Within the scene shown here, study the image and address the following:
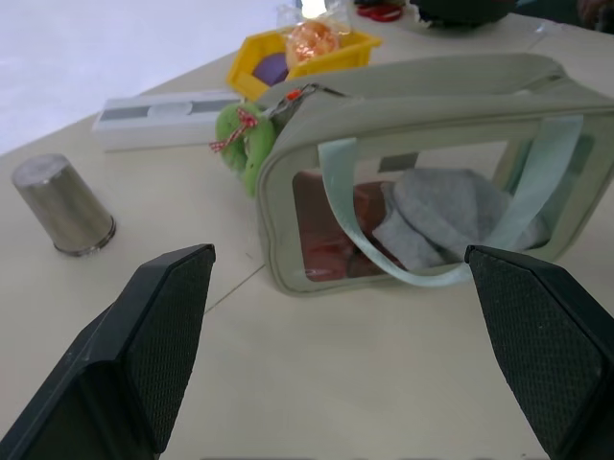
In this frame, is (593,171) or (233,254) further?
(233,254)

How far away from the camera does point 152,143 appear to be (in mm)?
490

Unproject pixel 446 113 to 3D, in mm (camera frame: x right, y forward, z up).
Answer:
(85, 229, 72)

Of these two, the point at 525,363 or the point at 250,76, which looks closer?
the point at 525,363

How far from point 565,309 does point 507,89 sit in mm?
244

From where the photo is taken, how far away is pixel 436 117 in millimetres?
229

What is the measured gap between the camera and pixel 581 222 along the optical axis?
295 millimetres

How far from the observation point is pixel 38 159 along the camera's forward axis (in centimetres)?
34.2

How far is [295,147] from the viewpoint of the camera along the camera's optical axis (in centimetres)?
22.7

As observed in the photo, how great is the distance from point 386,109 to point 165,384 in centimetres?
20.5

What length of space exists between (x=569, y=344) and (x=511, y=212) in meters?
0.27

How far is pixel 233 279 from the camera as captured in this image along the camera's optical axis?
343mm

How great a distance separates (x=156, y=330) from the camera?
0.07 m

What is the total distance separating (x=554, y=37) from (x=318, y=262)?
67.3 cm

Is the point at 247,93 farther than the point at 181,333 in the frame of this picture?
Yes

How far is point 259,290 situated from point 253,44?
36.5 centimetres

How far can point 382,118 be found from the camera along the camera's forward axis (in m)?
0.23

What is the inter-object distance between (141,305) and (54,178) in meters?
0.34

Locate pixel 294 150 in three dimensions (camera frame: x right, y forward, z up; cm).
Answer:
(-0.8, 22.9, 4.9)

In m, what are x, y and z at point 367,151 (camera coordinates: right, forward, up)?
(0.038, 0.237, 0.050)

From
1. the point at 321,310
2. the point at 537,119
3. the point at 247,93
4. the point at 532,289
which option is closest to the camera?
the point at 532,289

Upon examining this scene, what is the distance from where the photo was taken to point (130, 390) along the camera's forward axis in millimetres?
60

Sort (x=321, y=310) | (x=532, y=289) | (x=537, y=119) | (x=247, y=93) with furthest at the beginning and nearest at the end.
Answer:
(x=247, y=93)
(x=321, y=310)
(x=537, y=119)
(x=532, y=289)
